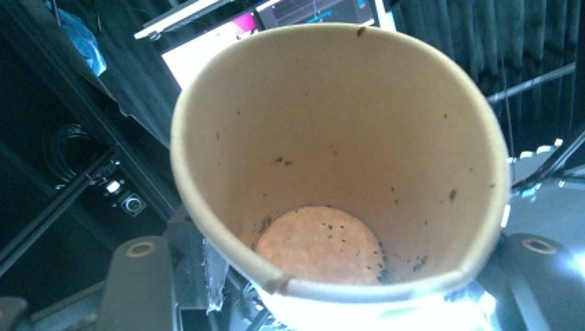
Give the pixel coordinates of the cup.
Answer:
[331, 138]

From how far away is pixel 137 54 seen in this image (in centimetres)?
186.0

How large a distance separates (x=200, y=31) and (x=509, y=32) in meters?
2.286

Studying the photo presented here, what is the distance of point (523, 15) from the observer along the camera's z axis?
2.219 m

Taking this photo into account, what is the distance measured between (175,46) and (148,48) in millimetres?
176

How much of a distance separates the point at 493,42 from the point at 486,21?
166 mm

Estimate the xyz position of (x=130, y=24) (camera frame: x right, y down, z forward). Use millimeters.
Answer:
(-956, -836, 1762)

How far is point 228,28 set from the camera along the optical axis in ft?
5.826

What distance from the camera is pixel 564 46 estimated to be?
94.56 inches

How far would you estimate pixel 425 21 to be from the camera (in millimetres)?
2201

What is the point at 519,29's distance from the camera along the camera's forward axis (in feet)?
7.422

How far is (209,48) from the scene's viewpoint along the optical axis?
1826 mm

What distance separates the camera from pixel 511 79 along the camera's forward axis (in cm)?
248.8

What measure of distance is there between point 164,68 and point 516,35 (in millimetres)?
2600

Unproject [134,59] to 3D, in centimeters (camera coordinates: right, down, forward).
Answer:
(-99.2, -66.4, 187.9)
